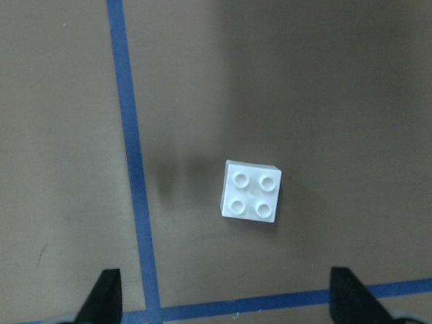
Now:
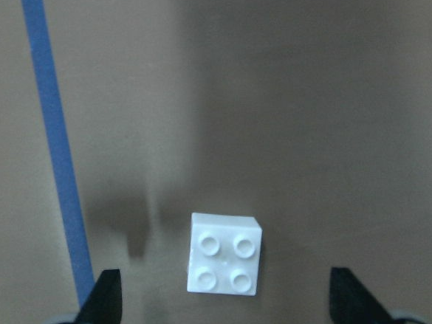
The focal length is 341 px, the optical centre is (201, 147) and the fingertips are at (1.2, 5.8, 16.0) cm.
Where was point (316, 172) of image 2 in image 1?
[326, 133]
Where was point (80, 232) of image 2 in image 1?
[139, 169]
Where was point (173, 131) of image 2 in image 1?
[214, 95]
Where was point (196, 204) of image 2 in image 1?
[230, 153]
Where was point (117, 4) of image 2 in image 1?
out of view
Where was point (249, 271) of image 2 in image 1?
[270, 202]
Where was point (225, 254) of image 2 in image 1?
[253, 188]
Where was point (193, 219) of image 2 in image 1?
[228, 164]
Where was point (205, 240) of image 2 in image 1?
[238, 176]
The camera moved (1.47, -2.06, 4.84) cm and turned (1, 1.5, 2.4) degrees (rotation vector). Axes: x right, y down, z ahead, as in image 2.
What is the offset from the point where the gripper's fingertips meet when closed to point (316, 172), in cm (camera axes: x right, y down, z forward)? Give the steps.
Match in image 1: (326, 133)
Lens distortion: small
Without the rotation = (326, 133) rotated by (-1, -1.5, -2.4) degrees = (315, 134)
Parallax in y = 134 - 172 = -38 px
Pixels from centre = 134 - 147 = -13 px
Depth = (focal length × move down - pixels from centre × move ahead) / parallax = (341 × (-2.06) - (-13) × 4.84) / (-38) = (-702.46 - (-62.92)) / (-38) = -639.54 / (-38) = 16.8 cm
Right of the camera = (x - centre x) × depth / focal length = (316 - 201) × 16.8 / 341 = 5.7 cm
Down from the camera = (y - centre y) × depth / focal length = (172 - 147) × 16.8 / 341 = 1.2 cm
Offset = (right, down, depth) - fingertips = (5.7, 1.2, 16.8) - (1.2, 5.8, 16.0) = (4.5, -4.6, 0.8) cm
Between the fingers? no
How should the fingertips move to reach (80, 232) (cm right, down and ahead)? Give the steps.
Match in image 1: (139, 169)
Lens distortion: small
Without the rotation = (139, 169) rotated by (-1, -1.5, -2.4) degrees = (131, 178)
Parallax in y = 178 - 232 = -54 px
Pixels from centre = 178 - 147 = 31 px
Depth = (focal length × move down - pixels from centre × move ahead) / parallax = (341 × (-2.06) - 31 × 4.84) / (-54) = (-702.46 - 150.04) / (-54) = -852.5 / (-54) = 15.8 cm
Right of the camera = (x - centre x) × depth / focal length = (80 - 201) × 15.8 / 341 = -5.6 cm
Down from the camera = (y - centre y) × depth / focal length = (232 - 147) × 15.8 / 341 = 3.9 cm
Offset = (right, down, depth) - fingertips = (-5.6, 3.9, 15.8) - (1.2, 5.8, 16.0) = (-6.8, -1.9, -0.2) cm
Between the fingers? no
